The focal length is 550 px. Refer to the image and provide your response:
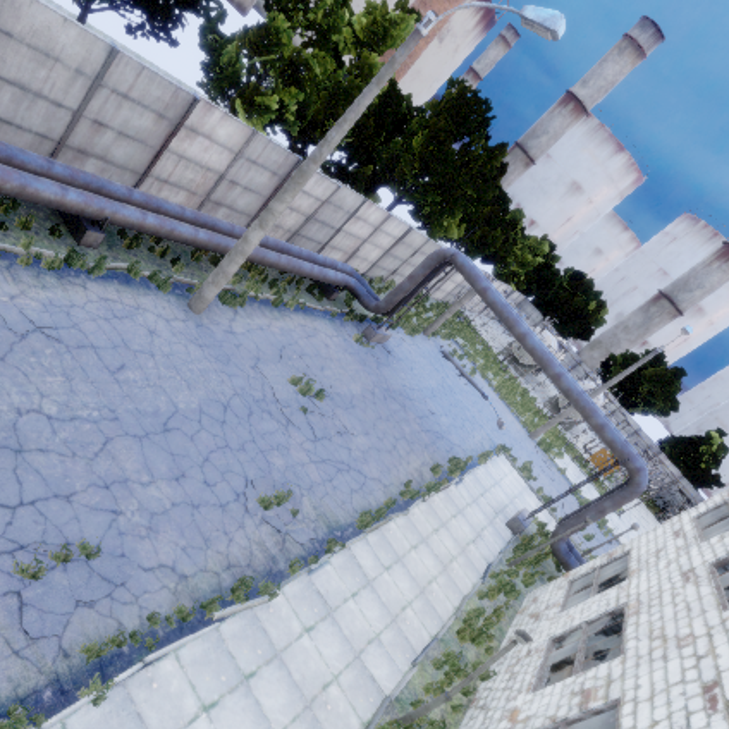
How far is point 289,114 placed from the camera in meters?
22.5

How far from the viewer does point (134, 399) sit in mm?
11120

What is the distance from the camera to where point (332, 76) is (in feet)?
98.5

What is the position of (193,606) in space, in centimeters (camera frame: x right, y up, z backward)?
(-275, -389, -820)

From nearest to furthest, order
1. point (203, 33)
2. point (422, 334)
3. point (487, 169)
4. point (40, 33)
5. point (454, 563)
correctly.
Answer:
point (40, 33) < point (454, 563) < point (203, 33) < point (487, 169) < point (422, 334)

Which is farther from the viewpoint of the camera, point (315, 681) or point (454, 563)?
point (454, 563)

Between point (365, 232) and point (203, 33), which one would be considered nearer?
point (203, 33)

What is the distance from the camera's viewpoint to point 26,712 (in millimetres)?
5788

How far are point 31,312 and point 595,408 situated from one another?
1916 cm

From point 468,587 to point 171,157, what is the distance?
16.1 meters

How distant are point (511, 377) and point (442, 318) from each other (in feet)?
44.4

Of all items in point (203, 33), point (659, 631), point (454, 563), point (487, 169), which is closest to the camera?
point (659, 631)

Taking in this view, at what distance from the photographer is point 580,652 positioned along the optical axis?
12.1 meters

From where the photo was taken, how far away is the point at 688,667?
896cm

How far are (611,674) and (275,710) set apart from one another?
6179 mm

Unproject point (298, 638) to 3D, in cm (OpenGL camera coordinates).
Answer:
(-128, -528, -998)

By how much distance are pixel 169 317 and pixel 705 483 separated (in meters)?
59.2

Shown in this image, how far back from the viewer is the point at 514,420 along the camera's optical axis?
3727cm

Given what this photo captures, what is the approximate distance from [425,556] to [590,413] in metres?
9.44

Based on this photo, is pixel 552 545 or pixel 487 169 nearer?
pixel 552 545

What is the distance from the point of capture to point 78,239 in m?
13.4

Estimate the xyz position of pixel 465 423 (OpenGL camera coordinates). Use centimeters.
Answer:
(486, -310, -2824)

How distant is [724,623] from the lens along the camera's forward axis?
972 cm
